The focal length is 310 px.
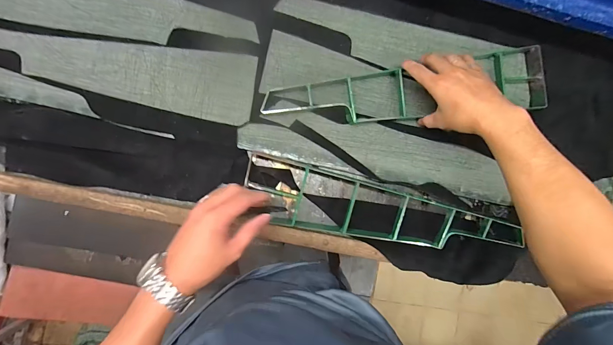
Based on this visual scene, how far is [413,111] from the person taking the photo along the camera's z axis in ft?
1.788

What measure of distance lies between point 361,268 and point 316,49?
1.141 metres

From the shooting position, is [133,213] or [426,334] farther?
[426,334]

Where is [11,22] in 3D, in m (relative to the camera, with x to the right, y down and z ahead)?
(-0.459, -0.233, 0.481)

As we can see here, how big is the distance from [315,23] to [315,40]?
1.11 inches

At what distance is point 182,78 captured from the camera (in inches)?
19.71

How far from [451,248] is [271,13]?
1.697 feet

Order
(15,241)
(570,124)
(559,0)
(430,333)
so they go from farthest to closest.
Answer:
(430,333) → (15,241) → (570,124) → (559,0)

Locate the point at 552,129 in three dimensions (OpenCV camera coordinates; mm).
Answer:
(475, -82, 596)

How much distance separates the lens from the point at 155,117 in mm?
492

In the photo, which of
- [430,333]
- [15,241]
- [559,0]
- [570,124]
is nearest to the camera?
[559,0]

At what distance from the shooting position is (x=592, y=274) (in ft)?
1.001

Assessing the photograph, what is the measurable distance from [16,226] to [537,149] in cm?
179.1

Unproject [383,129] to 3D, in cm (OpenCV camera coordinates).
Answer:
(13.5, -7.6, 54.0)

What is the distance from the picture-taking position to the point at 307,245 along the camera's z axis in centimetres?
52.2

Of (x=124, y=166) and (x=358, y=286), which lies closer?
(x=124, y=166)

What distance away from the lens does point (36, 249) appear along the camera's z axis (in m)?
1.318

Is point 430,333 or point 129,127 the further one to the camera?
point 430,333

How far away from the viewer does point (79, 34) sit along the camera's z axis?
0.481m

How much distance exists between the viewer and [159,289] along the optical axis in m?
0.338

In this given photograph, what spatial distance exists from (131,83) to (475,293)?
1806 mm

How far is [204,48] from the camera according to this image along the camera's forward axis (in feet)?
1.679

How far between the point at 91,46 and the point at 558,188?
66.7 centimetres
